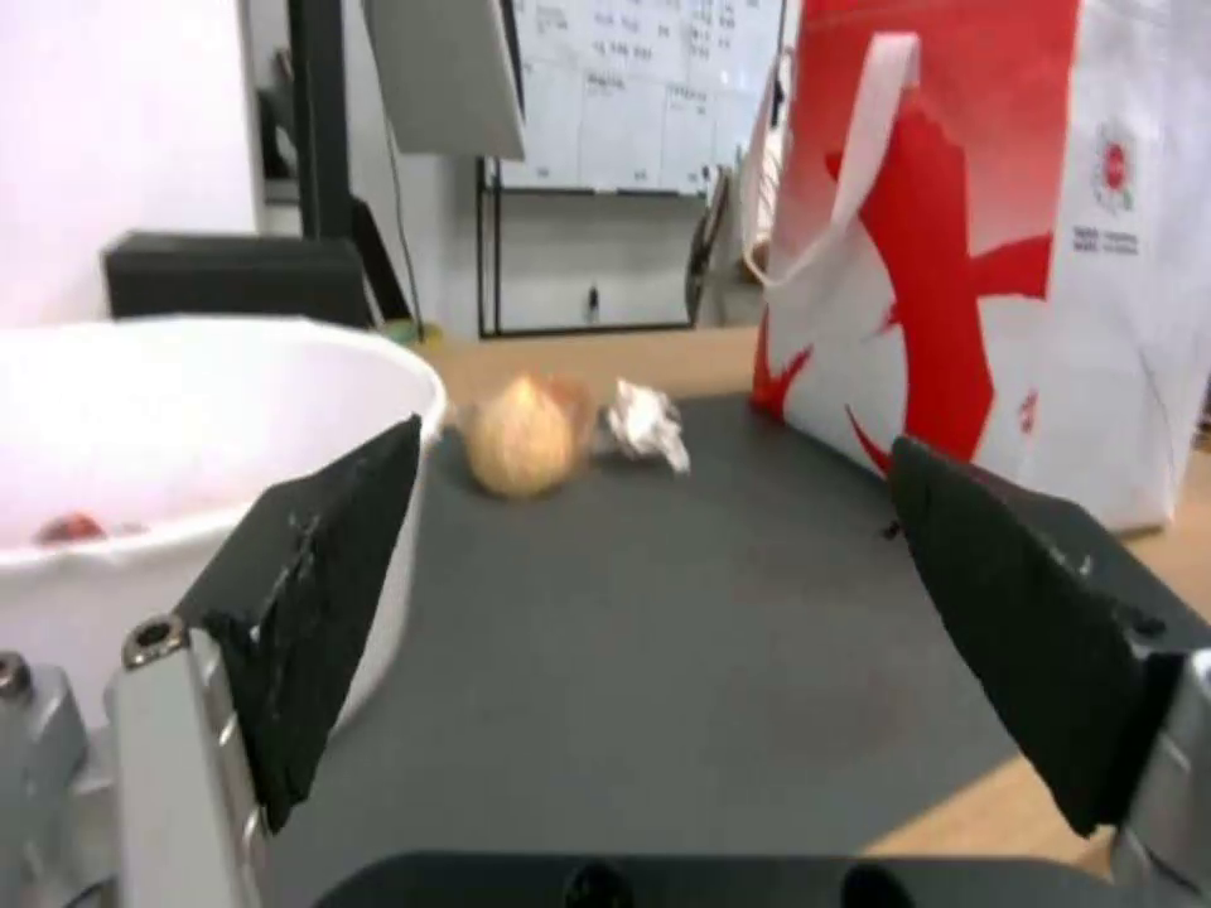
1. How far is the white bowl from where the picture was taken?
32.9cm.
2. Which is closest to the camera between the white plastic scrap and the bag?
The bag.
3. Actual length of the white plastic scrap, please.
5.9cm.
